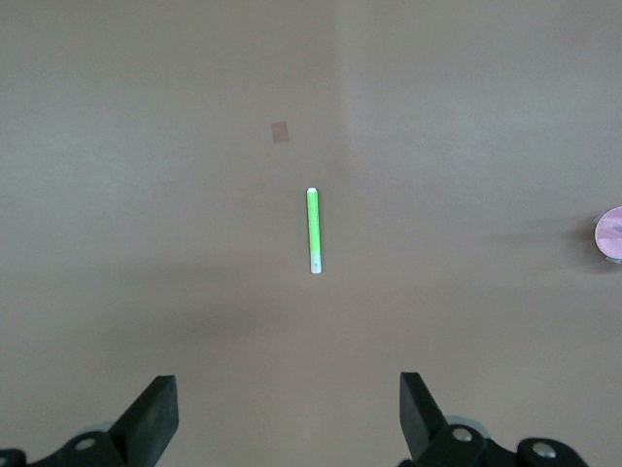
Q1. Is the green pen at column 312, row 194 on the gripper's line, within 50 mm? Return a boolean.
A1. False

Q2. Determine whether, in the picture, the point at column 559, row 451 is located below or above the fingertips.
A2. Below

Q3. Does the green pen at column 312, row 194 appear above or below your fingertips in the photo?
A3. Above

